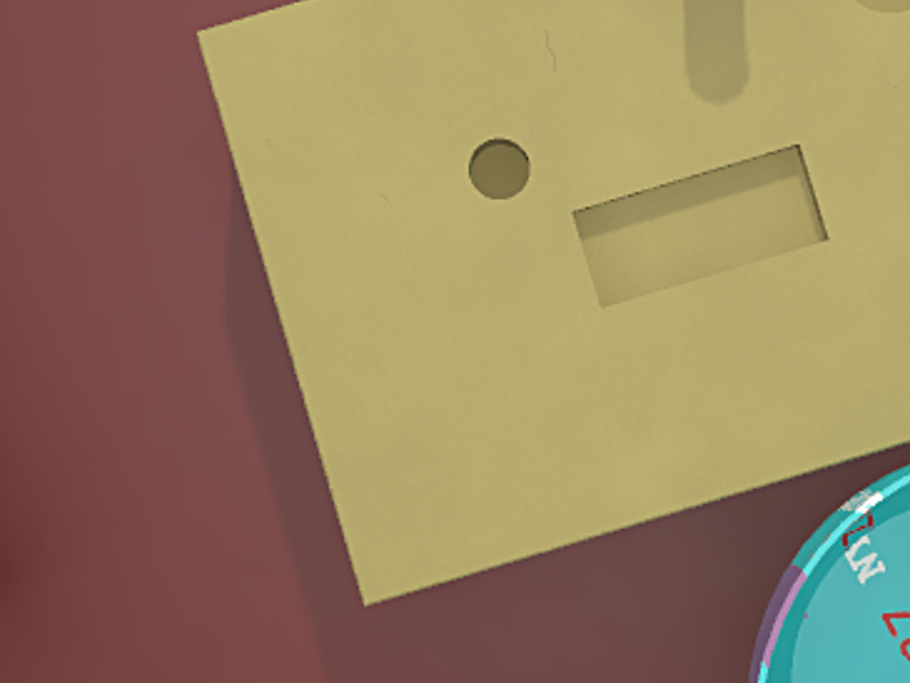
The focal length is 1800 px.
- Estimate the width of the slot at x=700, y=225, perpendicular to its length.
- approx. 2.1 cm
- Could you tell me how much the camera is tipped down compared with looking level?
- approx. 87 degrees
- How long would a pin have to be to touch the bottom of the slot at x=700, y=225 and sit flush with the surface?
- approx. 0.5 cm
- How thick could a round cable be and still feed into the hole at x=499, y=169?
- approx. 1.3 cm
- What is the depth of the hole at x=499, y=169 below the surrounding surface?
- approx. 1.1 cm
